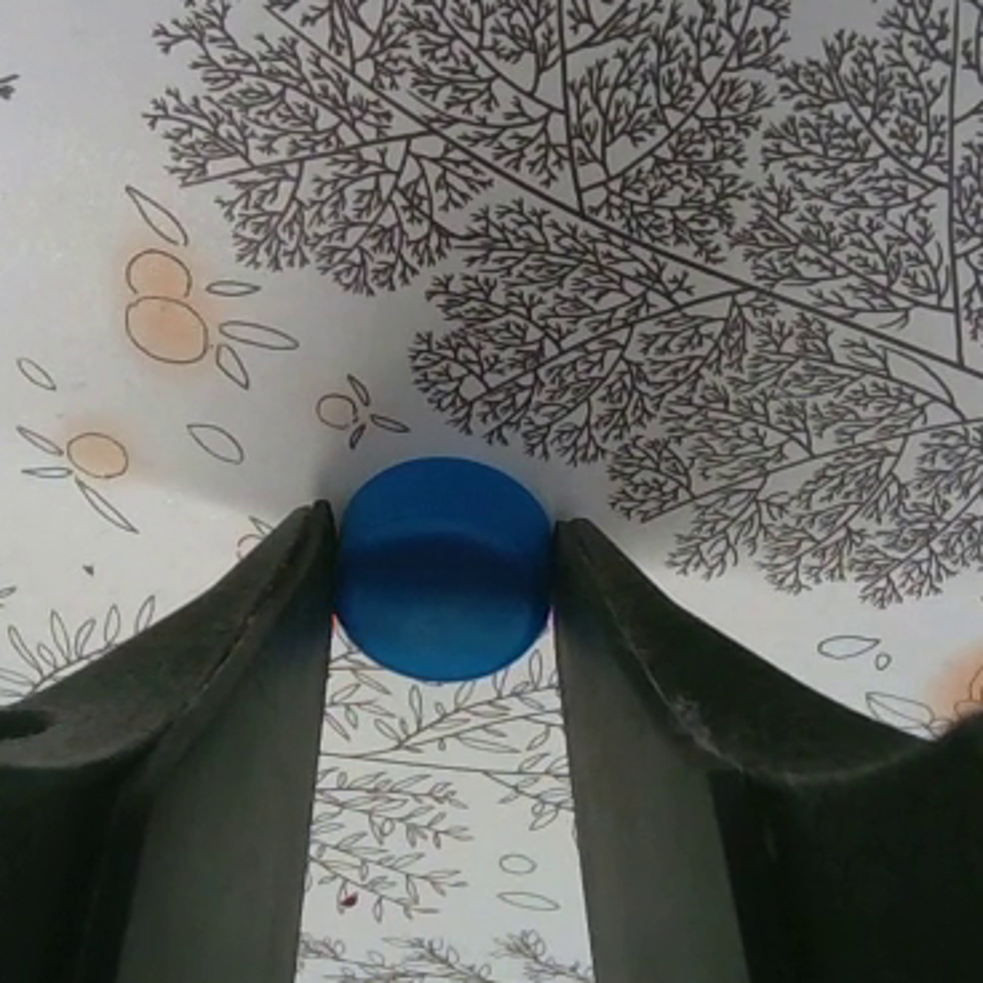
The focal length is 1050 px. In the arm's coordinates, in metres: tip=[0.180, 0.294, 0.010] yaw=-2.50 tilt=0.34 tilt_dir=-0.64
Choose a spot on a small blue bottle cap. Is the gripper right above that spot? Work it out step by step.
Small blue bottle cap: pixel (444, 570)
Spot straight below the gripper: (441, 534)
Offset right in the image ≈ 0.002 m
Offset up in the image ≈ 0.005 m (measured in the arm's xy plane; from this camera angle, the point appears below the landing spot)
Image right, in the arm's axes = (cos(yaw), sin(yaw)) = (cos(-2.50), sin(-2.50)) = (-0.801, -0.598)
Image up, in the arm's axes = (-sin(yaw), cos(yaw)) = (0.598, -0.801)
Move = offset right * image right + offset up * image up = 0.002 * (-0.801, -0.598) + 0.005 * (0.598, -0.801) = (0.001, -0.005) m
Target = tip + move = (0.180, 0.294) + (0.001, -0.005) = (0.181, 0.289) m
Length of the move = sqrt(0.001^2 + (-0.005)^2) = 0.005 m
Lined up (within 0.02 m)? 0.005 < 0.02, so yes
